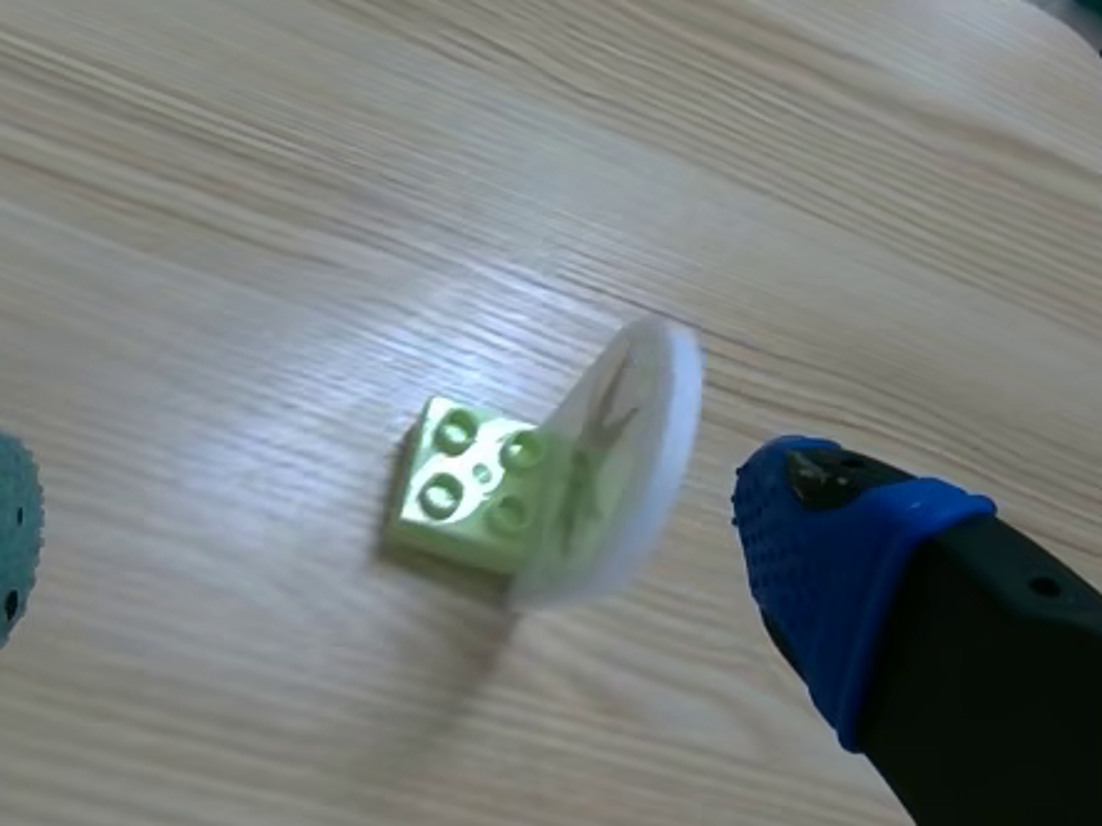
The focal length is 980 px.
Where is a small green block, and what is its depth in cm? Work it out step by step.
Position in the image: (476, 466)
Edges: (452, 558), (493, 414)
Span in the image = √((493 − 452)² + (558 − 414)²) = 150 px
True span ≈ 3.5 cm
Depth = focal length × true span ÷ span in the image = 980 × 3.5 ÷ 150 = 22.9 cm
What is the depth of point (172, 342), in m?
0.23
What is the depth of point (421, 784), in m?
0.22
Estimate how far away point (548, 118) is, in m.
0.30
